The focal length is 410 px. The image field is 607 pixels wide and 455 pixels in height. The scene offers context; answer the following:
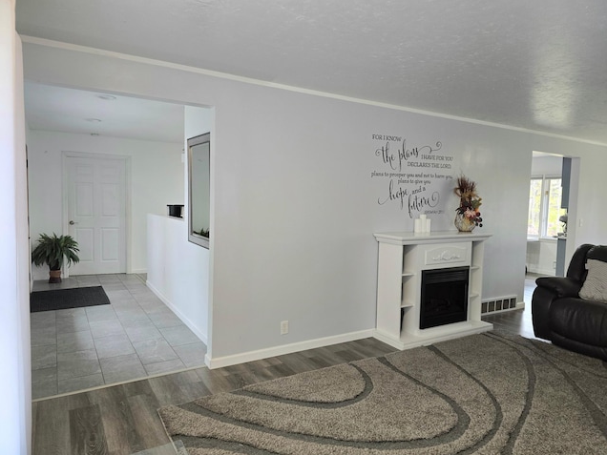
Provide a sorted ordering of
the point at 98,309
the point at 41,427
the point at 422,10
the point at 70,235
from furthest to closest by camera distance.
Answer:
the point at 70,235, the point at 98,309, the point at 41,427, the point at 422,10

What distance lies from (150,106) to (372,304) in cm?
317

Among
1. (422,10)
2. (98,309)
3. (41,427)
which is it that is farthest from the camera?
(98,309)

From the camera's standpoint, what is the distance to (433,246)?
389 cm

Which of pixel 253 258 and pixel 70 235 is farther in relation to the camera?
pixel 70 235

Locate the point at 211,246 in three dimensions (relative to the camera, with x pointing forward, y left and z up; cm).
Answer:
(318, 72, -15)

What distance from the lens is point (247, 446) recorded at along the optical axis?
215cm

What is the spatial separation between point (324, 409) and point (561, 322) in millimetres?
2396

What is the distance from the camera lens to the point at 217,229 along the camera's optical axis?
3.15 meters

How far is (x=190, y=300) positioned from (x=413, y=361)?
2241 mm

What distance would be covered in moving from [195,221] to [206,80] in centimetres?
152

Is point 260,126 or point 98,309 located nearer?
point 260,126

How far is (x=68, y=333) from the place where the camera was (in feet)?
12.8

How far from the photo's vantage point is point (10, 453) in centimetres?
157

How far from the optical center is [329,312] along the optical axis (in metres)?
3.75

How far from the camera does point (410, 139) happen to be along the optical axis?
4147 millimetres

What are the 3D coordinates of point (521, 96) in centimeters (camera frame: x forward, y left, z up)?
(355, -190, 114)

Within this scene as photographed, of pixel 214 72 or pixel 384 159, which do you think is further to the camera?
pixel 384 159

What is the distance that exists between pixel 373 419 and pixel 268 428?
0.62 meters

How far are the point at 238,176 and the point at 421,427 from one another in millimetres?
2136

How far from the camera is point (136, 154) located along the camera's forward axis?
7135mm

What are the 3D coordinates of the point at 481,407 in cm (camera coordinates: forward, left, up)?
(259, -113, -114)

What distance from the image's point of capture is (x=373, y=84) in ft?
10.7
